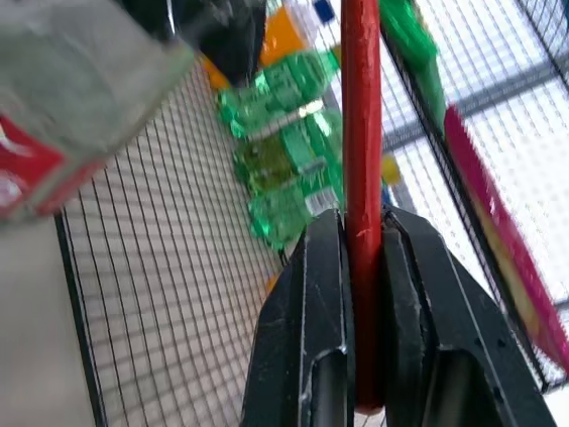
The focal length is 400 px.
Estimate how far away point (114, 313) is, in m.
0.237
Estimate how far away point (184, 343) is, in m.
0.280
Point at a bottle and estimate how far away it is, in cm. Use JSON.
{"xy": [299, 79], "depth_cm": 44.6}
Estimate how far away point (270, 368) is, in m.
0.058
